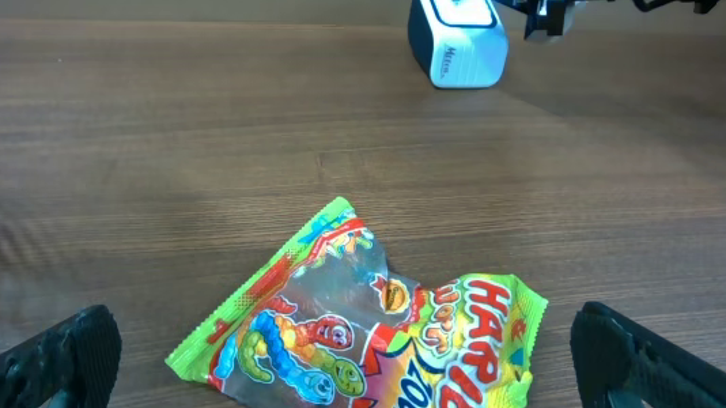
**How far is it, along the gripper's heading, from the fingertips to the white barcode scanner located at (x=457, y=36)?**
around 40.9 cm

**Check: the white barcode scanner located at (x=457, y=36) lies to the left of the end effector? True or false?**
false

